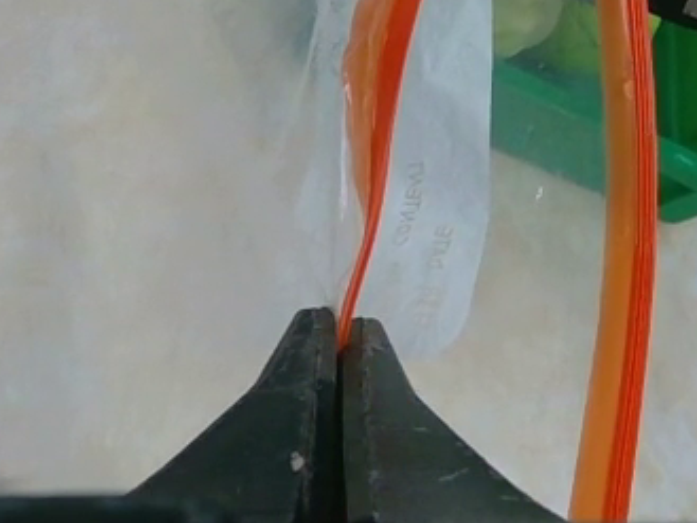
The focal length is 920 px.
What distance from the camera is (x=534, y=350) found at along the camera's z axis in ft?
1.33

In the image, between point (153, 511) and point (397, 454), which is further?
point (397, 454)

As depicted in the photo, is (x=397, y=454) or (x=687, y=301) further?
(x=687, y=301)

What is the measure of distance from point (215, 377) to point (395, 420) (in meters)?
0.24

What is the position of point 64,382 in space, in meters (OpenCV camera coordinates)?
(-0.095, 0.040, 0.305)

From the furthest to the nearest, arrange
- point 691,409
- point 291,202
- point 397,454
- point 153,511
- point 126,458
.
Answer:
point 691,409 > point 291,202 > point 126,458 > point 397,454 > point 153,511

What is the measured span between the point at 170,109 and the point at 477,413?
17.5cm

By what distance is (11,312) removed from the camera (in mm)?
304

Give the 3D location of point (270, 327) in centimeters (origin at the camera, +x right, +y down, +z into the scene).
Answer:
(-3.0, 2.5, 34.7)

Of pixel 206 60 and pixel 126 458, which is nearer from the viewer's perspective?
pixel 126 458

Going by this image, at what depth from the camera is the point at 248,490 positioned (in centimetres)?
8.0

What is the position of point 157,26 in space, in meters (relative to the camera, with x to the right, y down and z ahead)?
(-0.077, -0.094, 0.363)

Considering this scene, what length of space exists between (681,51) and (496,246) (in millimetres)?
184

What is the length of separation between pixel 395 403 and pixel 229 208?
25.6 cm

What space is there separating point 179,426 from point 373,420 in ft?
0.76

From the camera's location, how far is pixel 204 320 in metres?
0.34

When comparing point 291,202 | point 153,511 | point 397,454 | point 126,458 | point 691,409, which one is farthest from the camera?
point 691,409

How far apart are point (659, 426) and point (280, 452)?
1.222ft

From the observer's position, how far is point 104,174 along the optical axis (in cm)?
33.3

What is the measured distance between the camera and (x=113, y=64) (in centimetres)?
34.9

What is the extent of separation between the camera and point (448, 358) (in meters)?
0.38

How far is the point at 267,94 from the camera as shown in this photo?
378mm

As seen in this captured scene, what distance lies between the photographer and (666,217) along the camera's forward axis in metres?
0.46
